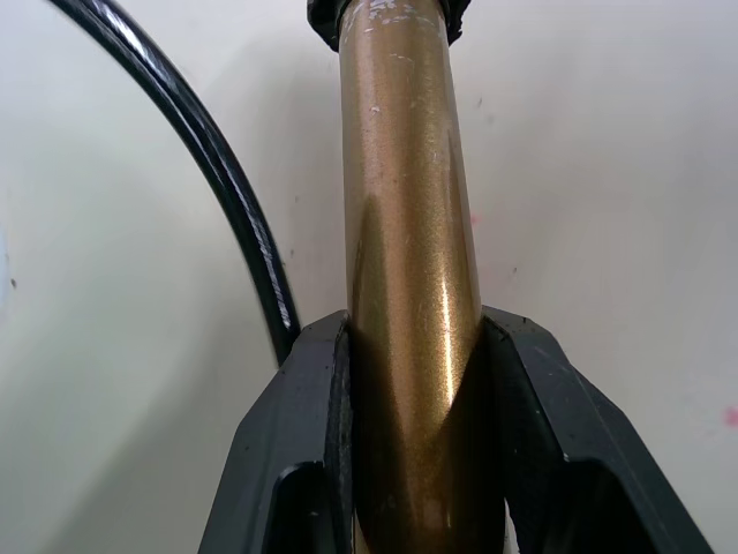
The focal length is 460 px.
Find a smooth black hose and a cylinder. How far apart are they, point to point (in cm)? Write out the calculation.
Smooth black hose: at (100, 17), depth ~ 8.3 cm
Cylinder: at (411, 271), depth ~ 8.1 cm
Offset in the image plane ~ 7.3 cm
Depth offset = 8.3 - 8.1 = 0.2 cm
Distance = sqrt(offset in the image plane**2 + depth offset**2) = sqrt(7.3**2 + 0.2**2) = 7.3 cm
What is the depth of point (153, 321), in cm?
11.9
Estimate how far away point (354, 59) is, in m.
0.101
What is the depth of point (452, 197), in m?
0.089
